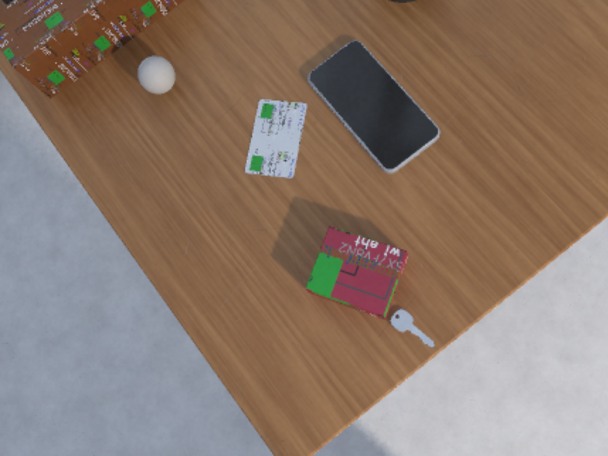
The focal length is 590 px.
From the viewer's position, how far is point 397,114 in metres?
0.623

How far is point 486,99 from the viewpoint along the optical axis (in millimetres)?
619

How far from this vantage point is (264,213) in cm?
62.7

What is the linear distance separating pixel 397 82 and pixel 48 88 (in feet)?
1.295

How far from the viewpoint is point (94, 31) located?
67.5 centimetres

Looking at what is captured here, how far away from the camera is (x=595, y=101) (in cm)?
59.8

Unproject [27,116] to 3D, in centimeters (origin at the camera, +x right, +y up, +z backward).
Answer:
(-79.3, 31.7, -175.8)

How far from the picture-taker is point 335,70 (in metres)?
0.650

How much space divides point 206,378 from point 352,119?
39.38 inches

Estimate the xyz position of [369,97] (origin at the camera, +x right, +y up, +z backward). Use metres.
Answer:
(0.069, 0.137, -0.634)

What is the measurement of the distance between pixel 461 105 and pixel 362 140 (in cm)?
10.9

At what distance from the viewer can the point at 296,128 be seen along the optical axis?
2.123ft

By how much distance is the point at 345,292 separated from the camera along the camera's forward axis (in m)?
0.562

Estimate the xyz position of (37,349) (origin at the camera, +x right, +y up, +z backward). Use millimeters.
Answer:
(-697, -319, -1554)

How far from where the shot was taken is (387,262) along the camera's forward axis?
563mm
